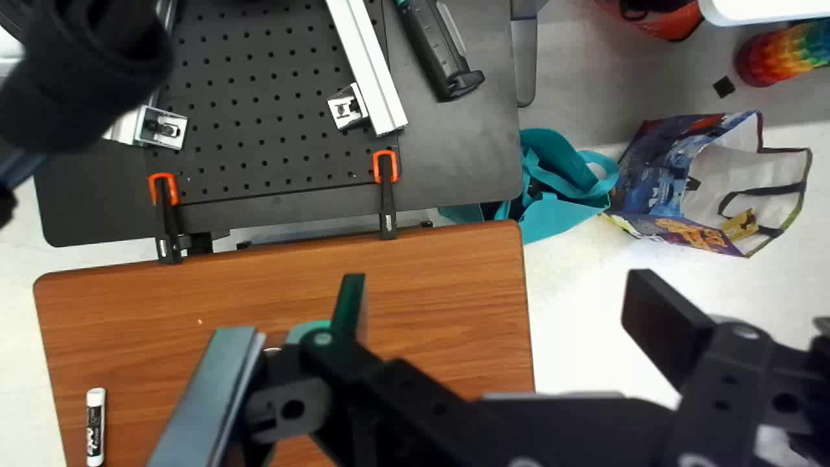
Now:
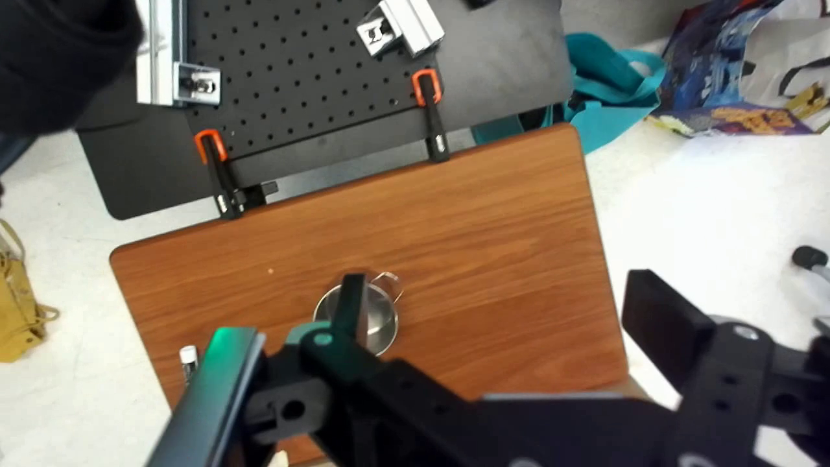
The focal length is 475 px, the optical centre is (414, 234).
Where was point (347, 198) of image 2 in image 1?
[291, 260]
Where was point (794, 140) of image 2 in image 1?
[728, 257]
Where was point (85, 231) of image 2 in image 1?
[24, 238]
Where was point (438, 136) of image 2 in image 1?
[387, 215]
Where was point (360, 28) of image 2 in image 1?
[331, 102]
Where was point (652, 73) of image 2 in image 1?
[606, 176]
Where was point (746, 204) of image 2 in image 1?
hidden
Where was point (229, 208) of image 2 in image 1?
[169, 253]
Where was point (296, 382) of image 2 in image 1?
on the gripper
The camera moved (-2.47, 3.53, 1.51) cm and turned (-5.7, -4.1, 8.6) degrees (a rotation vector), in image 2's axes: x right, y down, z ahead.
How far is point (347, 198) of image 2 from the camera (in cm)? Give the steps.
In image 1: (291, 260)
Lens distortion: small
Corrected for the turn = (291, 260) rotated by (5.7, 4.1, -8.6) degrees = (328, 228)
Disparity in y = 228 − 198 = 30 px
Pixels from centre = 228 − 234 = -6 px
Depth = (focal length × move down − pixels from centre × move ahead) ÷ disparity = (475 × 3.53 − (-6) × 1.51) ÷ 30 = (1676.75 − (-9.06)) ÷ 30 = 1685.81 ÷ 30 = 56.2 cm
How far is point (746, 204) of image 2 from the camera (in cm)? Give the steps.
In image 1: hidden, so can't triangulate
Depth by eye ≈ 131.1 cm
